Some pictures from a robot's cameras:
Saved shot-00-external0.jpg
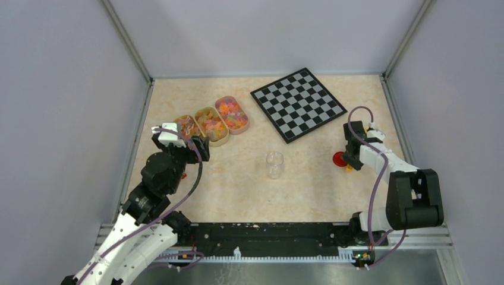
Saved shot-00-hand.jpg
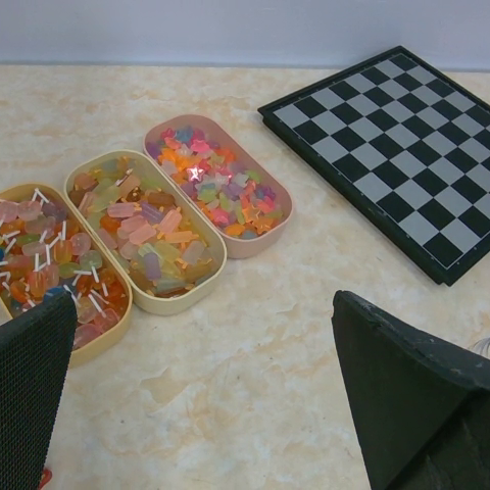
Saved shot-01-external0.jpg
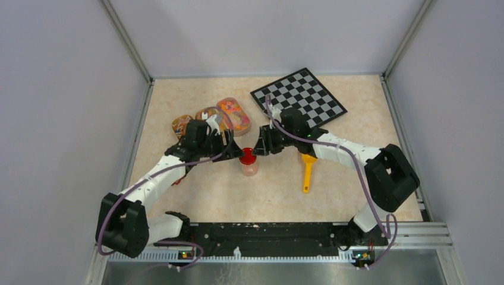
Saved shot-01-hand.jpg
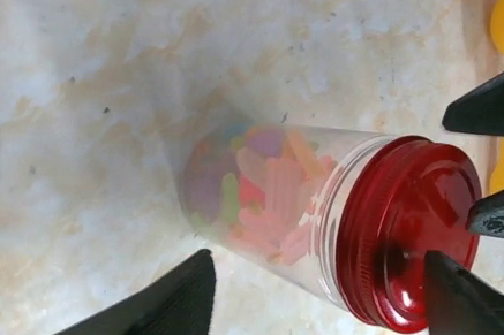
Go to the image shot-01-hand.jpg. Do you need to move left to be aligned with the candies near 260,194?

yes

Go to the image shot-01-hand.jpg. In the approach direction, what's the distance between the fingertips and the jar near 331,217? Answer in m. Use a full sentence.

Counting only the direction the gripper points, the jar near 331,217 is ahead of the jaw tips by 0.011 m.

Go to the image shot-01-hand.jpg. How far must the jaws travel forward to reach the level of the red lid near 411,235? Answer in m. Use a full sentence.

Along the tool axis, the red lid near 411,235 sits beyond the tool tip by 0.006 m.

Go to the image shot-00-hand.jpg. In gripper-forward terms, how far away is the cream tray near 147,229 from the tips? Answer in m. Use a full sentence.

The approach-axis offset between the TCP and the cream tray near 147,229 is 0.223 m.

